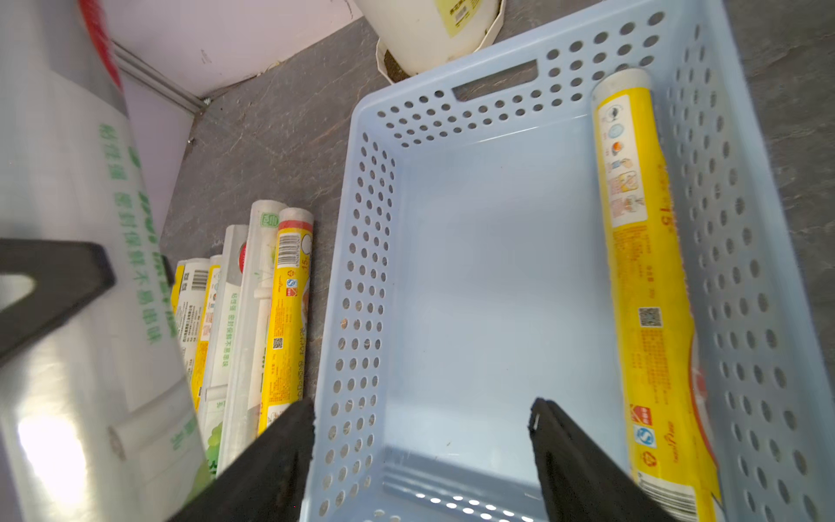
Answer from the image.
1. Figure out the distance from the fingertips to the light-blue basket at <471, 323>.
Options: 0.778m | 0.166m | 0.359m
0.166m
2. How far does the yellow plastic wrap roll at <668, 428> sit to either side of the jaws?
Options: left: 0.132m | right: 0.132m
right: 0.132m
3. How far is it, along the gripper's heading, from the fingertips to the yellow plastic wrap roll at <668, 428>?
Options: 0.108m | 0.065m | 0.039m | 0.024m
0.039m
